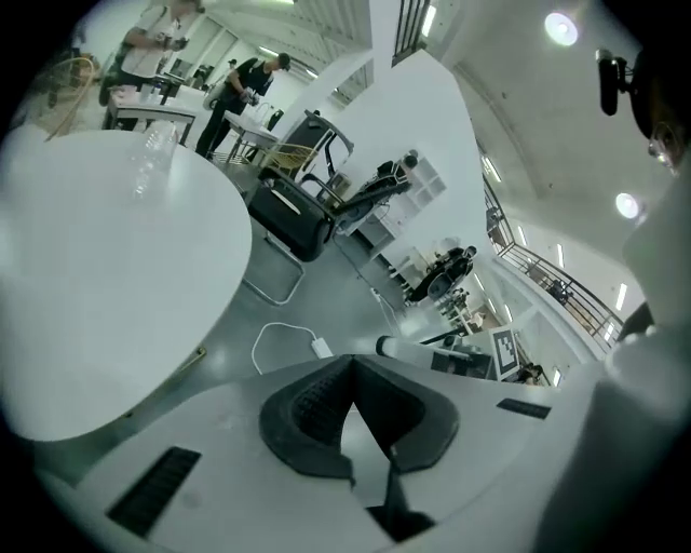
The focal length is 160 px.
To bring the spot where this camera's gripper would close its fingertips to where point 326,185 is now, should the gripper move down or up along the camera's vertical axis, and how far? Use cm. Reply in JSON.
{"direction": "up", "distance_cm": 67.6}

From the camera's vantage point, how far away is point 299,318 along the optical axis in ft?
3.397

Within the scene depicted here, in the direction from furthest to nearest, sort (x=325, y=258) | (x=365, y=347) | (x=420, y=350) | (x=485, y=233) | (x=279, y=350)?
(x=485, y=233)
(x=325, y=258)
(x=365, y=347)
(x=279, y=350)
(x=420, y=350)

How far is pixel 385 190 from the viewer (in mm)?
613

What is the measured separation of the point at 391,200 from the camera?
9.142 feet

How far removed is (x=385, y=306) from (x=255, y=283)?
5.520 ft

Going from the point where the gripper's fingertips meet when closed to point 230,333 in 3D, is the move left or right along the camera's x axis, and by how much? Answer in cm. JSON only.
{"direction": "left", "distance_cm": 57.3}

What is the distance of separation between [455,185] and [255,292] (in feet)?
11.432

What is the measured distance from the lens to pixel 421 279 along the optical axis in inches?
131.70

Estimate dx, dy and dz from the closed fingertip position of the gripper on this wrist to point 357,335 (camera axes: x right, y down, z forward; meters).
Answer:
(0.063, 0.454, 1.260)

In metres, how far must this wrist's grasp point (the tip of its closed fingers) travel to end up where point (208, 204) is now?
0.290

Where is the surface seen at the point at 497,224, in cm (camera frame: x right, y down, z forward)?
(494.7, -178.0, 424.1)

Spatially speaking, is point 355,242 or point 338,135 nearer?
point 338,135

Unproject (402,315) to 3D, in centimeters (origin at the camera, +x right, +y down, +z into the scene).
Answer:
(79.7, 59.2, 238.4)

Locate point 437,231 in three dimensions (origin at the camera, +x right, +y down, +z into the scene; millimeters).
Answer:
(1768, -912, 2991)

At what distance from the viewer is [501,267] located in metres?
4.059

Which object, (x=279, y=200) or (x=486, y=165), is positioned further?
(x=486, y=165)

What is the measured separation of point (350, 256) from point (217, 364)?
2.025 metres

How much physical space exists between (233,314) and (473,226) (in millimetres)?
4017

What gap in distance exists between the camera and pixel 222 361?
0.555 m

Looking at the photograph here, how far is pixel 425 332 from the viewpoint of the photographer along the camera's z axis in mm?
2752

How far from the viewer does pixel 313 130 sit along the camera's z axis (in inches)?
55.72

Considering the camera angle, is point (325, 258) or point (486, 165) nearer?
point (325, 258)

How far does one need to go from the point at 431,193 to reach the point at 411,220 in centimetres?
61.9

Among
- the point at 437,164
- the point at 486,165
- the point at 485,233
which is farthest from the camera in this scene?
the point at 486,165

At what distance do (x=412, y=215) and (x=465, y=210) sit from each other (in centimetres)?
112.0

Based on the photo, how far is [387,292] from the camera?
2.534 metres
